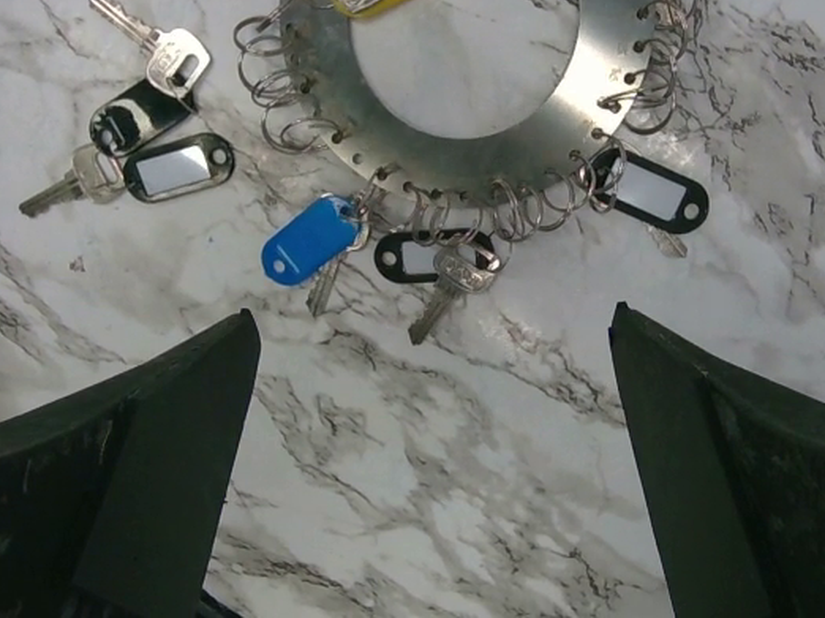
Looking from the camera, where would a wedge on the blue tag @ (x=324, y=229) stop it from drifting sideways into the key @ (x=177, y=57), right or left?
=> left
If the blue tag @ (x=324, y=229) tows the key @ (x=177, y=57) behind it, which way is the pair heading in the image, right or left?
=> right
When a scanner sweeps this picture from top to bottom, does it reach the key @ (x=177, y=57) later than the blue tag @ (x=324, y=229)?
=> no
